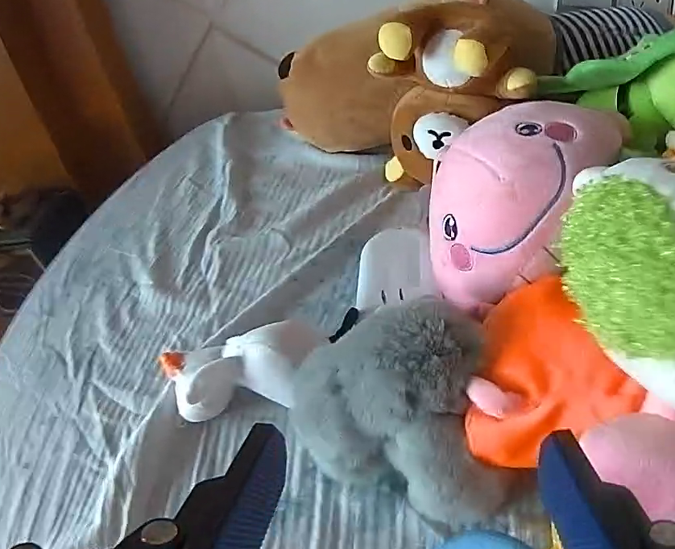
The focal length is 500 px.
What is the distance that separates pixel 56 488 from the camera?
13.27 inches

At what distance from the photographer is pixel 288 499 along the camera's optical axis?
11.67 inches

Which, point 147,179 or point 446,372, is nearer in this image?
point 446,372

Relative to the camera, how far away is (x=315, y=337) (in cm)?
32.0

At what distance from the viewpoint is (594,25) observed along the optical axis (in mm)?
429

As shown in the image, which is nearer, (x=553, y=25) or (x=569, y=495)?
(x=569, y=495)

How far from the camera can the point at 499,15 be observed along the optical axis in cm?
34.0

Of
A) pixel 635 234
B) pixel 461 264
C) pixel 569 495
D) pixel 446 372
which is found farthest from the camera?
pixel 461 264

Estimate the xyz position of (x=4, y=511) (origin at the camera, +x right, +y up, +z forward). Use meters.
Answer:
(-0.308, -0.199, 0.331)

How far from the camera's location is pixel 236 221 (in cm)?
50.2

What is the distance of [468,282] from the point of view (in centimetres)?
30.4

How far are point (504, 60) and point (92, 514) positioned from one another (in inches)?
18.60

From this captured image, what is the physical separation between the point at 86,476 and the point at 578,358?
1.206 ft

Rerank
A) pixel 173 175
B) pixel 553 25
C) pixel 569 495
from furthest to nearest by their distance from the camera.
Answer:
pixel 173 175 > pixel 553 25 > pixel 569 495

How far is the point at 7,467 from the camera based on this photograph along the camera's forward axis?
0.361 meters

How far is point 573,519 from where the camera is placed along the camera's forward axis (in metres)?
0.079

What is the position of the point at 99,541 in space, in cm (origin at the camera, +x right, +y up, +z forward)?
(-18.5, -19.1, 29.9)

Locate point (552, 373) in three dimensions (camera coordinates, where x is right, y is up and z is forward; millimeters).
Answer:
(107, -49, 227)

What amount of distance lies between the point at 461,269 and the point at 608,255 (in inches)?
5.16

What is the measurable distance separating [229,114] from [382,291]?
16.75 inches

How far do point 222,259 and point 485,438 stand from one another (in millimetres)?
312

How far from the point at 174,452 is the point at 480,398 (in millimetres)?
230
